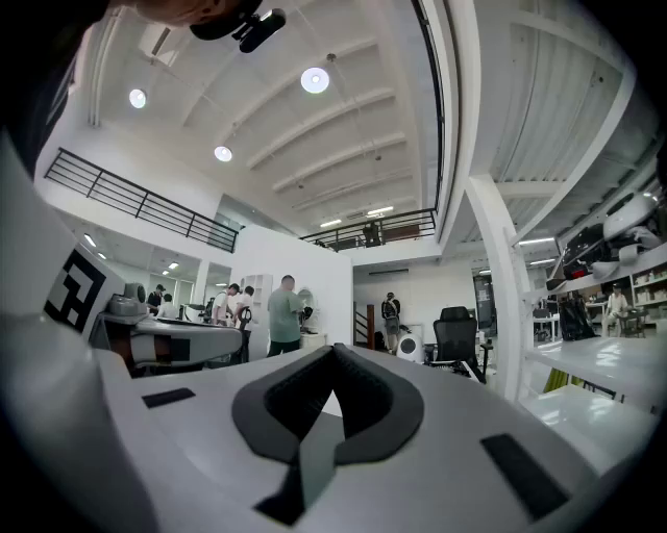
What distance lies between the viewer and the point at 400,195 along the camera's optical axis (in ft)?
21.103

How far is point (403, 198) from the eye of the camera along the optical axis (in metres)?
6.523

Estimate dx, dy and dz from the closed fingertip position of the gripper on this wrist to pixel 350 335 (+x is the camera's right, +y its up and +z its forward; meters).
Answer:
(0.261, -0.994, 2.222)

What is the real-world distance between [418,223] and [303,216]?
6075 millimetres

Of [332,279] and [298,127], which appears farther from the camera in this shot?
[298,127]

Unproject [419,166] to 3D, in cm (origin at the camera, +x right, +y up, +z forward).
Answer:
(241.0, 291.0, 368.0)

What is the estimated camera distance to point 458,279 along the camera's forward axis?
385.2 centimetres

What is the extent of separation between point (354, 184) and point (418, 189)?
99.20 inches

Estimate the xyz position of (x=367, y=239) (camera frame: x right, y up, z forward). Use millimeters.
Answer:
(992, 859, 4627)

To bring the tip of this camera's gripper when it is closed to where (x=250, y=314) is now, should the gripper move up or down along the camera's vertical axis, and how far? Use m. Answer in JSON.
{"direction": "down", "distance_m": 0.465}

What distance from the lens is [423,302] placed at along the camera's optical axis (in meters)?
4.120

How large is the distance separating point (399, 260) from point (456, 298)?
6.947 ft

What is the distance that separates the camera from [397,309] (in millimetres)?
4061

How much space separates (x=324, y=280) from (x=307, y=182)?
506.8 cm

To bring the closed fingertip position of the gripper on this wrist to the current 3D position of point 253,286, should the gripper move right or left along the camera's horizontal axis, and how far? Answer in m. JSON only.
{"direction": "left", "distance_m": 1.844}

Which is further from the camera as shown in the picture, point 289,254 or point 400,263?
point 400,263

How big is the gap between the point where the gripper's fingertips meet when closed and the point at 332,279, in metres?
2.619

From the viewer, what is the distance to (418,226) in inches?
149.22

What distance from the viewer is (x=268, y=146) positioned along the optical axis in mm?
4456

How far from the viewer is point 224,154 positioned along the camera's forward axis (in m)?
3.231

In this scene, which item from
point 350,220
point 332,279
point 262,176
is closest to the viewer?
point 332,279

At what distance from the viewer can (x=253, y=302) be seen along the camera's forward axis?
10.728 feet

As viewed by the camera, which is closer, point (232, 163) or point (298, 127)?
point (298, 127)

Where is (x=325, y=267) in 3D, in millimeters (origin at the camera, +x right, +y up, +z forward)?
(-158, 27, 2851)

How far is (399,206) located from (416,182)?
5.093ft

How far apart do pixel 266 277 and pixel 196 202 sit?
3503 millimetres

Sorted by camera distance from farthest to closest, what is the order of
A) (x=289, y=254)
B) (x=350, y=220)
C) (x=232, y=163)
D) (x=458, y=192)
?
(x=350, y=220) → (x=232, y=163) → (x=289, y=254) → (x=458, y=192)
